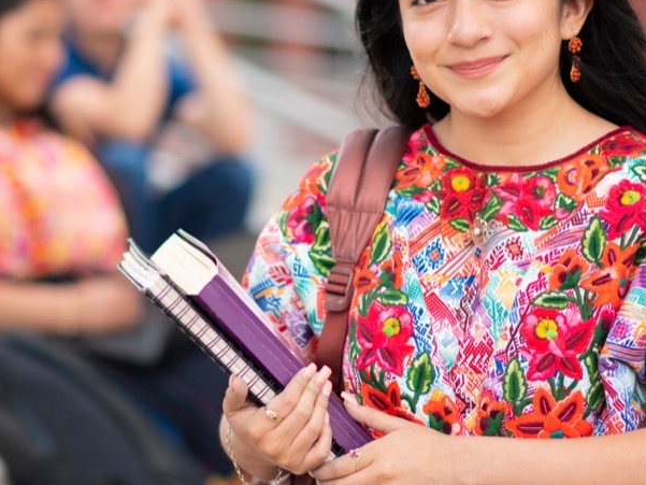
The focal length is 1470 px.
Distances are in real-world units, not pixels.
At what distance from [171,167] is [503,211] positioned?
384cm

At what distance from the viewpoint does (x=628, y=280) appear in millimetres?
1737

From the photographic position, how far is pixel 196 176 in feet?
13.5

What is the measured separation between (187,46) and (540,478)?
316 cm

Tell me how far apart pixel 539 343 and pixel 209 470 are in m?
1.88

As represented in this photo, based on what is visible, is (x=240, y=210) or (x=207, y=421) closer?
(x=207, y=421)

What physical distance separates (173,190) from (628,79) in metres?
2.39

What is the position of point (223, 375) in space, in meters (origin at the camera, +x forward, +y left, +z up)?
(3.47, 0.24, -0.31)

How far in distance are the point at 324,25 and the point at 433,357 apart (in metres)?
12.4

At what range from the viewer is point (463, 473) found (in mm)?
1703

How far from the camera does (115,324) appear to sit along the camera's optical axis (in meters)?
3.52

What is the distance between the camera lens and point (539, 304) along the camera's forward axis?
174 centimetres

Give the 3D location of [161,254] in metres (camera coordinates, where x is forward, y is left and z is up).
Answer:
(1.68, 0.18, -0.01)

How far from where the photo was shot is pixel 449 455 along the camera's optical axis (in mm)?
1703

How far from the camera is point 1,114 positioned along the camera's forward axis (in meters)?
3.76

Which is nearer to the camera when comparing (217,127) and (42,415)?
(42,415)

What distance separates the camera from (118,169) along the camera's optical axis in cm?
399

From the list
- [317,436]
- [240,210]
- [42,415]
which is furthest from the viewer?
[240,210]

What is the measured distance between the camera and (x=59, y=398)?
10.6 feet

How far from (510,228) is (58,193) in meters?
2.10

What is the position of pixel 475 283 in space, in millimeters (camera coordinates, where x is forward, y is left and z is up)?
(1776, -184, -49)

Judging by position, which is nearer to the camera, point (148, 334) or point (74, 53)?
point (148, 334)

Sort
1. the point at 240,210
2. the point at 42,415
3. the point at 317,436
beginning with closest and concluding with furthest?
the point at 317,436
the point at 42,415
the point at 240,210
